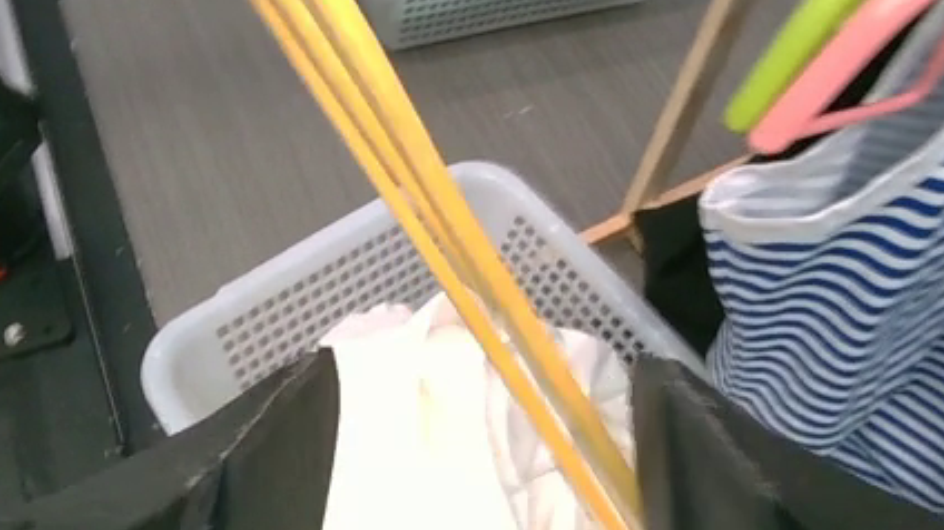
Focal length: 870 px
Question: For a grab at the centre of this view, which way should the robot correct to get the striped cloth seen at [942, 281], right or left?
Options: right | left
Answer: right

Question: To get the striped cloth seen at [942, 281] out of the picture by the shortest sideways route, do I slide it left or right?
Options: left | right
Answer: right

